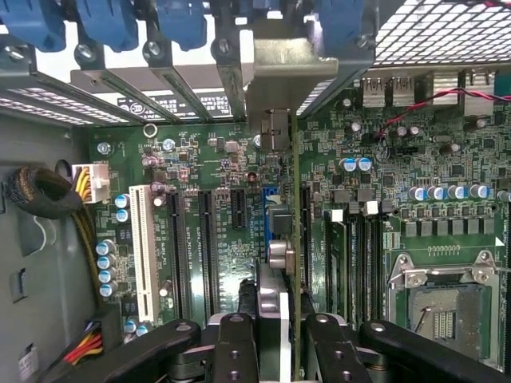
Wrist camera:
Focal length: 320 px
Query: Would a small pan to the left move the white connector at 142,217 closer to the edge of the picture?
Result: no
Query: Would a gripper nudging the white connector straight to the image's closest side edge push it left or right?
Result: left
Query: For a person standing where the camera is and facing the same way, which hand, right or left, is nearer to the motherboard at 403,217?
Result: right
